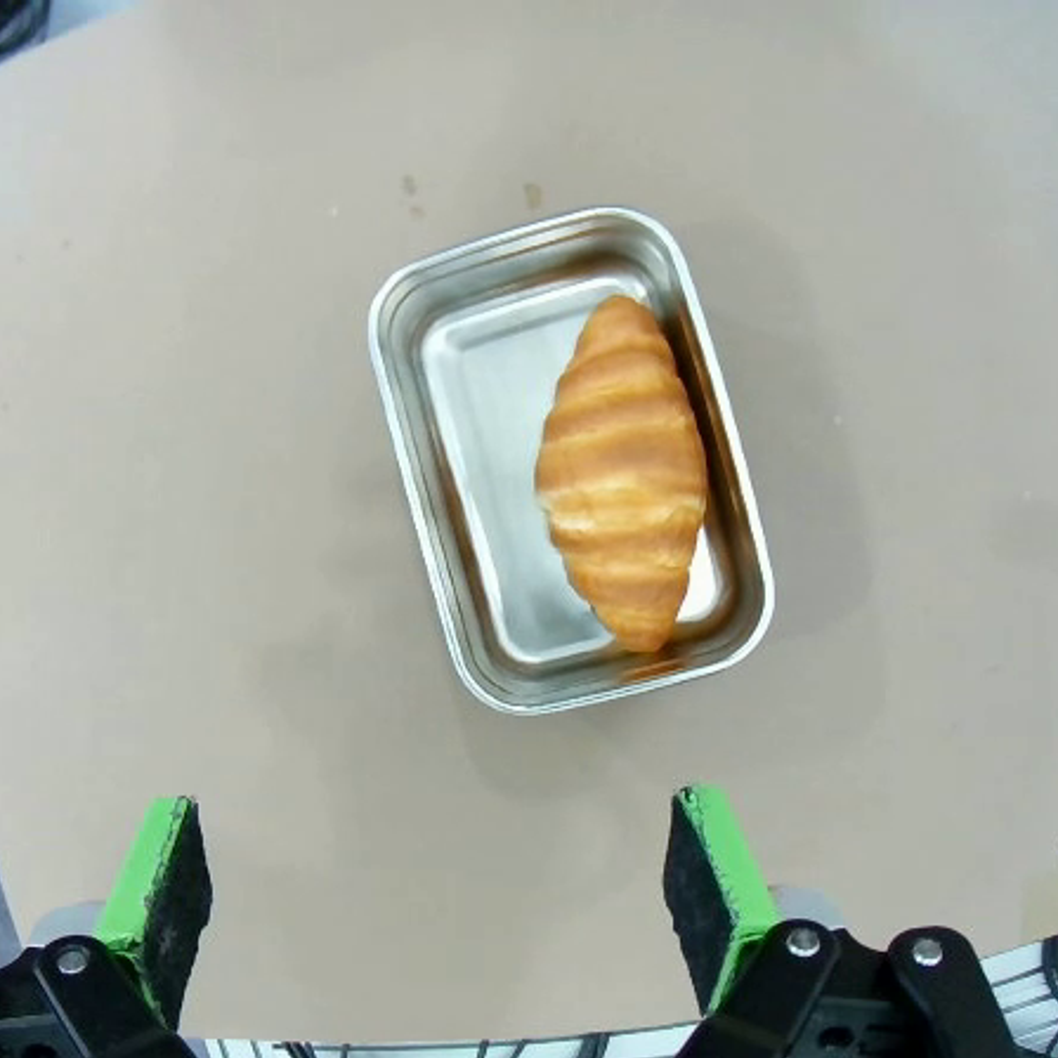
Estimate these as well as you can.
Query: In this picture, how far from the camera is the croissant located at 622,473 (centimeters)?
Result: 32.2
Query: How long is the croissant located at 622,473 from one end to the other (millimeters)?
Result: 146
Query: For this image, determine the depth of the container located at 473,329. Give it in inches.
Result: 14.7
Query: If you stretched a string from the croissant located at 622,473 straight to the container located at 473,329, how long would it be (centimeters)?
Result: 10.2
